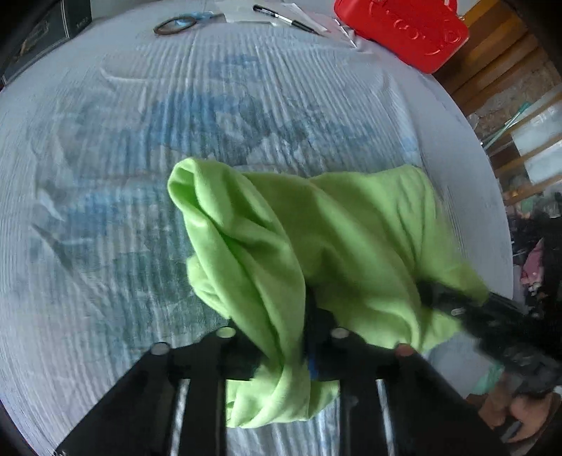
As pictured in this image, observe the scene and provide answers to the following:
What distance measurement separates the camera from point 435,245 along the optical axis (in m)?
0.155

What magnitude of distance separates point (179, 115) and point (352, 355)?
0.207m

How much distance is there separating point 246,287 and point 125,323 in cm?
9.9

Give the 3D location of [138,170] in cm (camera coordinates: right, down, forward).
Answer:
(-10.8, -5.2, 13.5)

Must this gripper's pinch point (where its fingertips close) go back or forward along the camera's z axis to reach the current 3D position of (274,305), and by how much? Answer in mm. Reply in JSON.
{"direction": "back", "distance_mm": 46}

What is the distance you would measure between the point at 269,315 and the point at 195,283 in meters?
0.054

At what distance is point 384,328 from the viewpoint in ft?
0.429

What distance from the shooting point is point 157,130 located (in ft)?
0.478

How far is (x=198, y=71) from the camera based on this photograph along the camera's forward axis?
0.172 meters

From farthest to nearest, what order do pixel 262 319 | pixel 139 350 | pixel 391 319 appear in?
1. pixel 391 319
2. pixel 139 350
3. pixel 262 319

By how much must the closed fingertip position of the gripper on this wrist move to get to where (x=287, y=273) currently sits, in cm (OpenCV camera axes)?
(0.3, -1.9, -3.6)

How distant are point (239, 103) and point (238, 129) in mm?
36

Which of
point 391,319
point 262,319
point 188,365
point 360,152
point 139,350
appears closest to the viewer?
point 188,365

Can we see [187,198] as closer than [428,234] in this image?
Yes

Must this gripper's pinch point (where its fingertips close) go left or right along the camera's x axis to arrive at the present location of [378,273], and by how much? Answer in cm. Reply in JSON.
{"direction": "right", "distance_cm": 6.8}

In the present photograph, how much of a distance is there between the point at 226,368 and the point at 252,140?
0.162 metres

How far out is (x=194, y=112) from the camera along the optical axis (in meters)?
0.158

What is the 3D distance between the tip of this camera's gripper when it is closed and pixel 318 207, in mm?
60

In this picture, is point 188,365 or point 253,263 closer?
point 188,365

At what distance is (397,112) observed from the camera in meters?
0.247

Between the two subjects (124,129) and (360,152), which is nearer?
(124,129)

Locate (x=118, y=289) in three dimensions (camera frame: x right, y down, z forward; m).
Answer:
(-0.108, 0.035, 0.113)

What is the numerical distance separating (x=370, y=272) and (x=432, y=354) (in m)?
0.165

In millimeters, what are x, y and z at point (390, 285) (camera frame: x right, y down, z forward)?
(78, 34, 136)

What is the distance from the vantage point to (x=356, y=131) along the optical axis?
7.99 inches

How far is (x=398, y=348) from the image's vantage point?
66 millimetres

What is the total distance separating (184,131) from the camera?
15.2 centimetres
